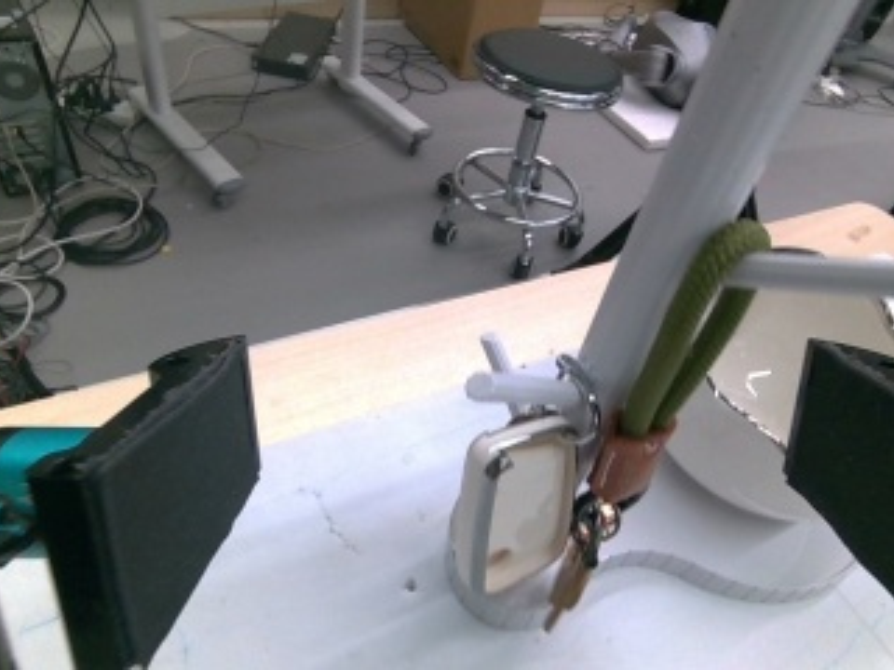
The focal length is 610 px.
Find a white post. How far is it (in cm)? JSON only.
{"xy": [775, 43], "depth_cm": 10.6}
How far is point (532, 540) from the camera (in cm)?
20.2
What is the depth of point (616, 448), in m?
0.171
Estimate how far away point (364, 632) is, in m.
0.250
